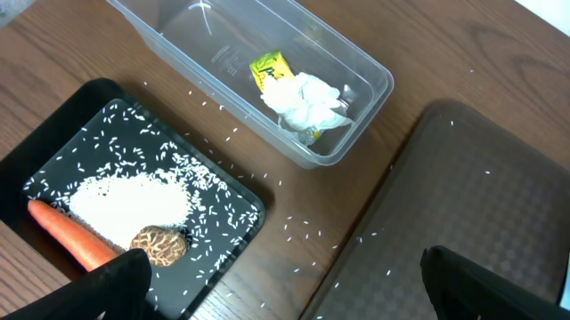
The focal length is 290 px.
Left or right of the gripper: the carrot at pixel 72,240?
Left

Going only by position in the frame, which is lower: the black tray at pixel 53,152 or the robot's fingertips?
The robot's fingertips

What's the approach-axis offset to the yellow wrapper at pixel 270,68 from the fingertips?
Approx. 31.2 centimetres

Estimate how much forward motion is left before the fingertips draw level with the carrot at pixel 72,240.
Approx. 17.6 centimetres

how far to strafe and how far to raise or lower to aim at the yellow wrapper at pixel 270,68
2.1 centimetres left, 1.5 centimetres up

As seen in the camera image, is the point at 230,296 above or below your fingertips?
Below

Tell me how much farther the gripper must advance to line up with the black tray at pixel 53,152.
Approx. 24.9 centimetres

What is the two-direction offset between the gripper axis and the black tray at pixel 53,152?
28.7 centimetres left, 7.4 centimetres down

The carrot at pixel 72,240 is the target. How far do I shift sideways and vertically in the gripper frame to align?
23.9 centimetres left, 14.9 centimetres down

